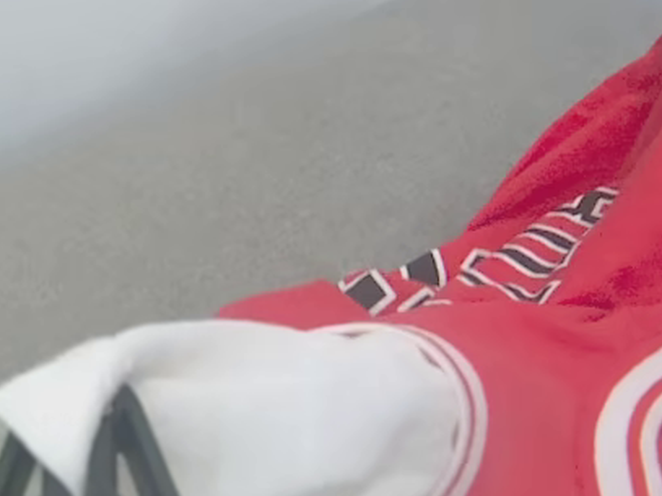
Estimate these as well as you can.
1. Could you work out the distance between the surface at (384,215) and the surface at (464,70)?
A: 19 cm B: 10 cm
A
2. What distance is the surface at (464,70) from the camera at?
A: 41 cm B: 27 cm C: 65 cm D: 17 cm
C
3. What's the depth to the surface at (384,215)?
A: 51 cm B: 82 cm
A
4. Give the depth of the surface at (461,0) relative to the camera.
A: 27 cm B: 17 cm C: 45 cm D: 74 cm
D
